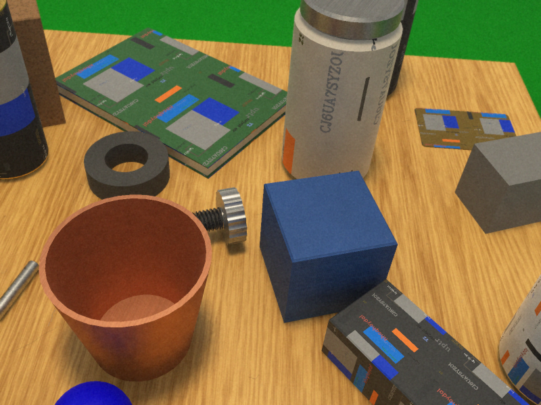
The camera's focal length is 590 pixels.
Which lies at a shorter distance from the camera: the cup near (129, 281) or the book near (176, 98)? The cup.
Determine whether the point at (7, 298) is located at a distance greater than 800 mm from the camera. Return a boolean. False
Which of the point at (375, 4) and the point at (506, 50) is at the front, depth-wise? The point at (375, 4).
